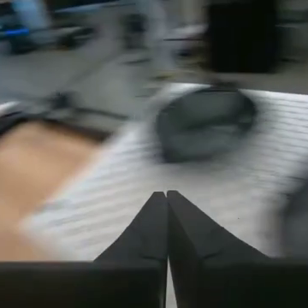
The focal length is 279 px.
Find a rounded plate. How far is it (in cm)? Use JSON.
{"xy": [204, 124], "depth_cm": 20.6}
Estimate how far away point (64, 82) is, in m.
3.16
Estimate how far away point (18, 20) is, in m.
4.36
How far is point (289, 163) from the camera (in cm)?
18.2
